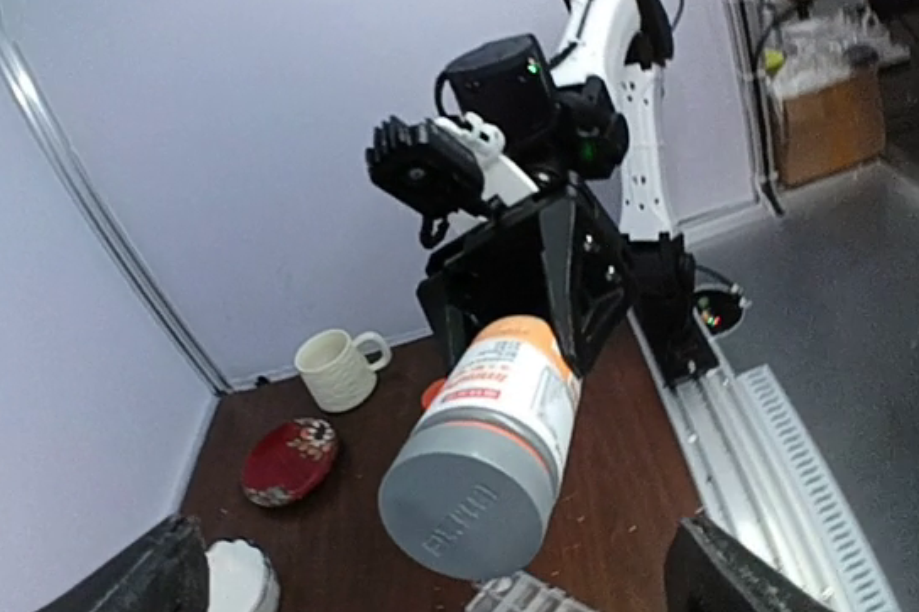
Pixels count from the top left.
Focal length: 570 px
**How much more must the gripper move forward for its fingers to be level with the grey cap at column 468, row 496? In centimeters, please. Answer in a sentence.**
The gripper's remaining advance to be level with the grey cap at column 468, row 496 is 4.7 centimeters.

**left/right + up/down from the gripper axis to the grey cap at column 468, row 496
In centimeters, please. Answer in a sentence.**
Aligning the claw with the grey cap at column 468, row 496 in the end effector's frame takes 0.9 centimeters right and 3.5 centimeters down.

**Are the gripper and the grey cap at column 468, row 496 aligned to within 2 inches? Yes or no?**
Yes.

